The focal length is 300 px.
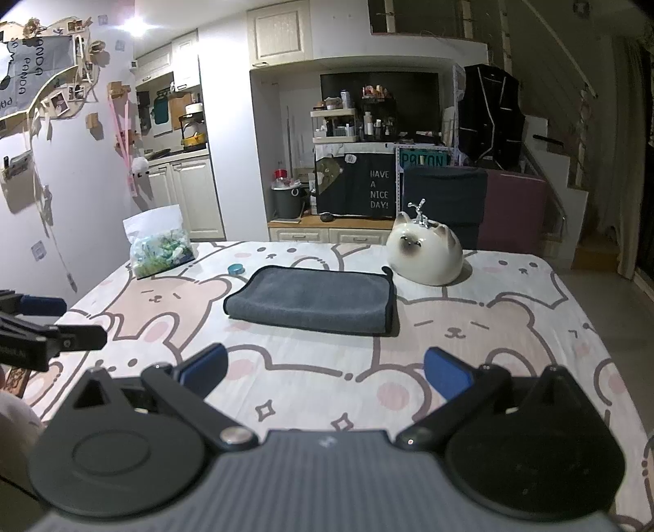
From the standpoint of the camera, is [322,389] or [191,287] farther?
[191,287]

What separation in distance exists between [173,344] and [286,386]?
0.762 ft

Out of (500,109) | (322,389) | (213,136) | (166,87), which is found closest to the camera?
(322,389)

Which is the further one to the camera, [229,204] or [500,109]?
[229,204]

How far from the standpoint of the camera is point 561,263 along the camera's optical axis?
199.1 cm

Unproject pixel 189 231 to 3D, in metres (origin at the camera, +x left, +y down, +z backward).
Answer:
(1.305, -0.448, -2.678)

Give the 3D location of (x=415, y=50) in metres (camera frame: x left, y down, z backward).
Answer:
(-0.576, -1.475, -1.503)

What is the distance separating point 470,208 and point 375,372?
1.092m

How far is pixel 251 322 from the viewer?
1.725 ft

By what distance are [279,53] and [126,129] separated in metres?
1.286

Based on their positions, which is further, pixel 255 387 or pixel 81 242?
pixel 81 242

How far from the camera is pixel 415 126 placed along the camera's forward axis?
7.080ft

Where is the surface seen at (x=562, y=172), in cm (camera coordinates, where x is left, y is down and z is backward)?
(-173.8, -78.3, -164.2)

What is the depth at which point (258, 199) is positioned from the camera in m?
2.338

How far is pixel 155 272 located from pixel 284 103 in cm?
217.9

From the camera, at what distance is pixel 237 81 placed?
1.844 m

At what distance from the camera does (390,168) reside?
206.6 centimetres

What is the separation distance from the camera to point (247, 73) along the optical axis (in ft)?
5.893

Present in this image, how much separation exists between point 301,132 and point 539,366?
2.551 m

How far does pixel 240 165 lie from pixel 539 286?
2211 millimetres

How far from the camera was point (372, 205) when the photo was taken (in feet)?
7.390

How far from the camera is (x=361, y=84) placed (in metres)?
2.071

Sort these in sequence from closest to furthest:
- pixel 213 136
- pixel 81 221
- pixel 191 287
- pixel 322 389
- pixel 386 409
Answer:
pixel 386 409 → pixel 322 389 → pixel 191 287 → pixel 81 221 → pixel 213 136
